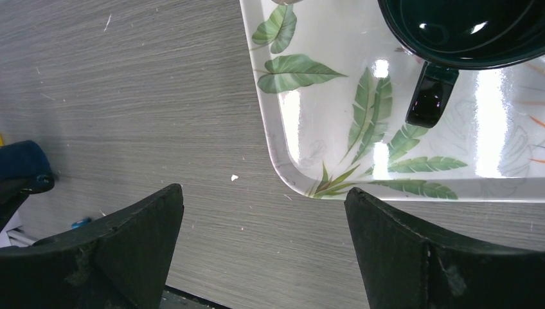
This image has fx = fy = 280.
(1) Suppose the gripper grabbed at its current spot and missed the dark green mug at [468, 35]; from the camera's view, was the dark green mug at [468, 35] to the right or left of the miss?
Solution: right
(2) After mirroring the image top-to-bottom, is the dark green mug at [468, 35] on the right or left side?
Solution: right
